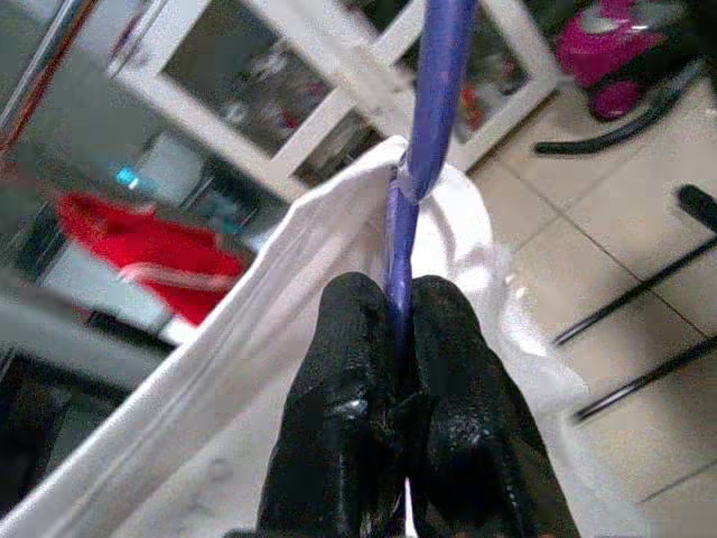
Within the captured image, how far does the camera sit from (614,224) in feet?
3.004

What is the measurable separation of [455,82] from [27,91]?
401 millimetres

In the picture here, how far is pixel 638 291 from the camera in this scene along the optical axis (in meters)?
0.837

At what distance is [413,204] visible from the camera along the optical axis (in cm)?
8.2

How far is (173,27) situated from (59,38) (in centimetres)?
65.6

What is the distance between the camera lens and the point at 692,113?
917mm

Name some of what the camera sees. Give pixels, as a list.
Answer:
- purple hanger [431, 101]

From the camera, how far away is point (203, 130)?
103.5cm

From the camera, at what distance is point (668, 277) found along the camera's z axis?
0.821 meters

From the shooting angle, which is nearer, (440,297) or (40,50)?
(440,297)

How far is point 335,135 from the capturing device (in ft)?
3.698

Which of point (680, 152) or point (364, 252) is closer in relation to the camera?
point (364, 252)

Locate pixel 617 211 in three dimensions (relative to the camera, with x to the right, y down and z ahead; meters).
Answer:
(0.545, -0.119, 0.926)

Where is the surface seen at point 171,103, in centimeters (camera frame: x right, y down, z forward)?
(-40.6, -36.2, 97.8)

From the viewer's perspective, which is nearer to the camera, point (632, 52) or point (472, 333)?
point (472, 333)

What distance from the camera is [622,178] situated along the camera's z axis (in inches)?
37.57

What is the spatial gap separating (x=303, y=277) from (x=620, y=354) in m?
0.873

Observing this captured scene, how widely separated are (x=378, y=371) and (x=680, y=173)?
3.447ft
